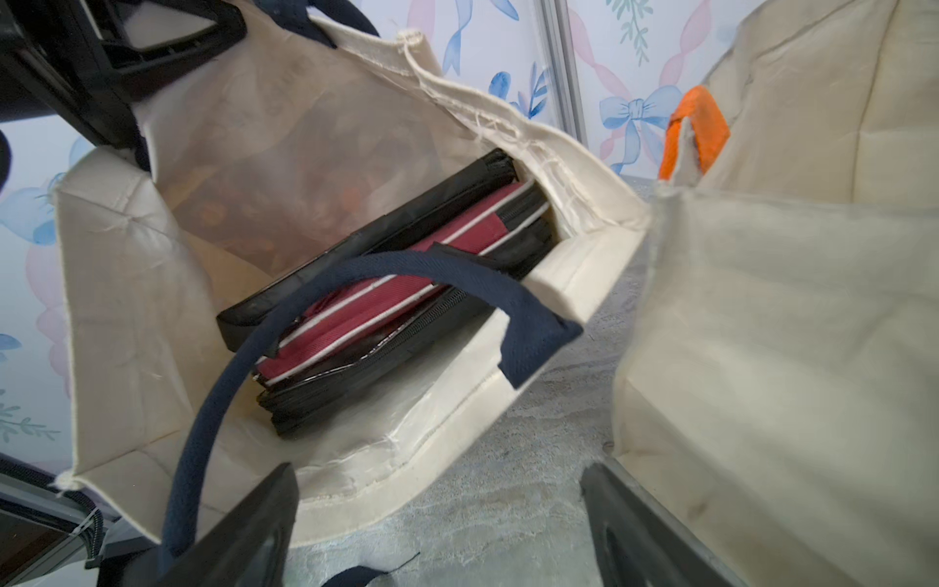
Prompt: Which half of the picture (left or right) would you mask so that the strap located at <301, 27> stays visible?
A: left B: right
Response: B

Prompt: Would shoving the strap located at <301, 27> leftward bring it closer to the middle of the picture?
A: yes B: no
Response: B

